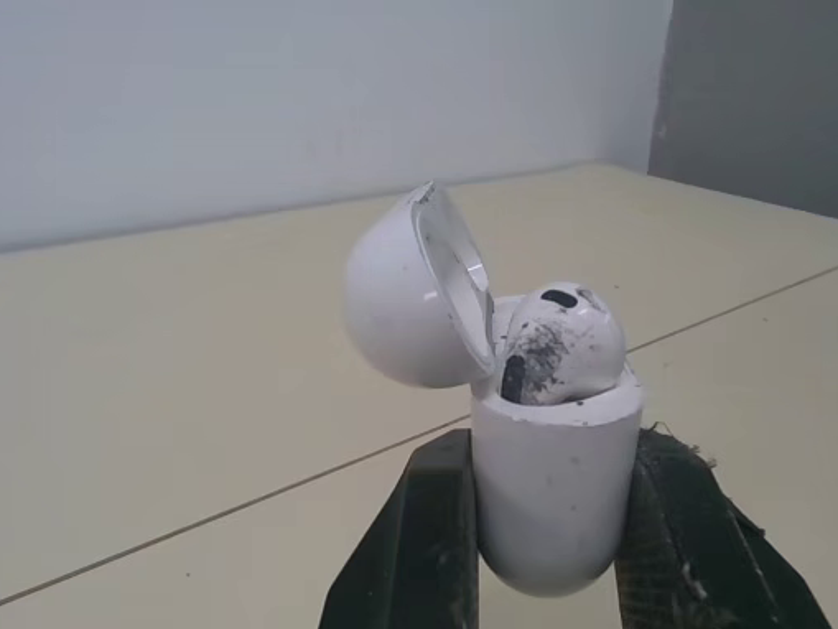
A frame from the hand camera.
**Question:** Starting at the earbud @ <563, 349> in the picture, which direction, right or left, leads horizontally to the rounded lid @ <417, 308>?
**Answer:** left

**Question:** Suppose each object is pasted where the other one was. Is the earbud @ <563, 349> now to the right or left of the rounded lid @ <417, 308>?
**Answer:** left

